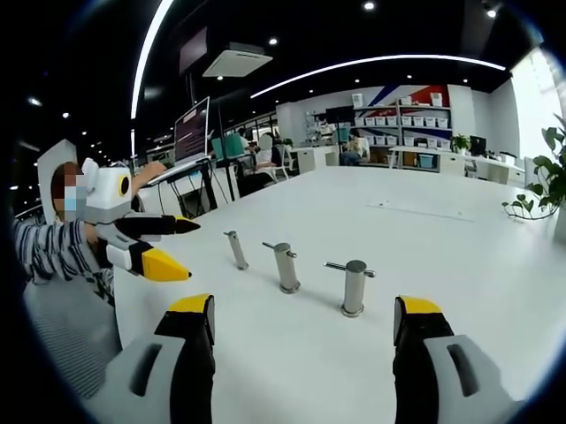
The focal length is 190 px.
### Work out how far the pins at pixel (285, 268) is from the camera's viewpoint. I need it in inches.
8.3 in

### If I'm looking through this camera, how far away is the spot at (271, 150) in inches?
102.2 in

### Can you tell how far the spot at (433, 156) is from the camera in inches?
131.6 in

